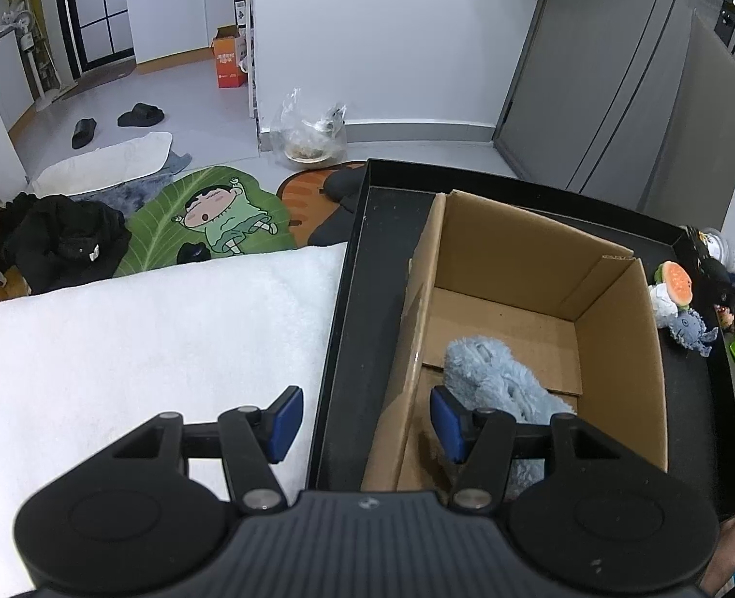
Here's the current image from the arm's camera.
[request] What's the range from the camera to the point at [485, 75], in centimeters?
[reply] about 109.1 cm
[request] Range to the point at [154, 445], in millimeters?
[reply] about 79 mm
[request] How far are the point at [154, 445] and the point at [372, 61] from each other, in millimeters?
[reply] about 1221 mm
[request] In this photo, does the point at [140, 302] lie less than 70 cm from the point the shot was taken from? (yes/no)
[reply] yes
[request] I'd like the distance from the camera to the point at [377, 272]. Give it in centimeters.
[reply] about 30.1 cm
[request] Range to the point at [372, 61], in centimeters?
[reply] about 98.8 cm
